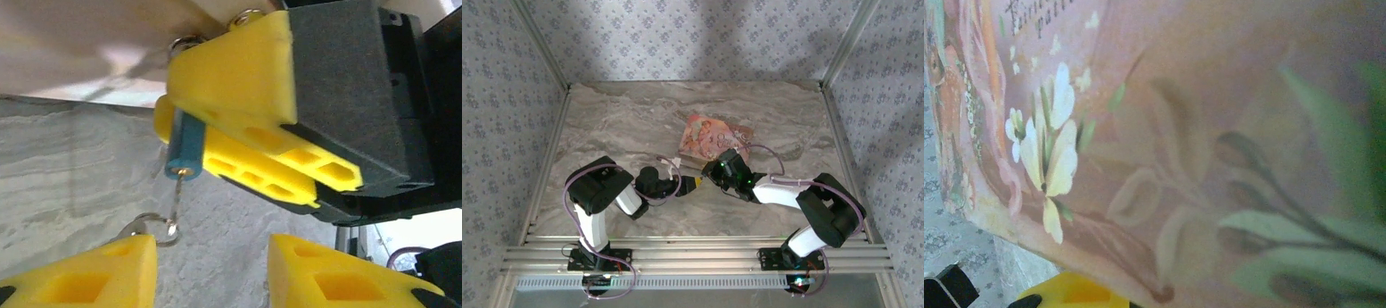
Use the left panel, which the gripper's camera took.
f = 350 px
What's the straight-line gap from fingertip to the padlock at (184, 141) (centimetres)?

3.2 centimetres

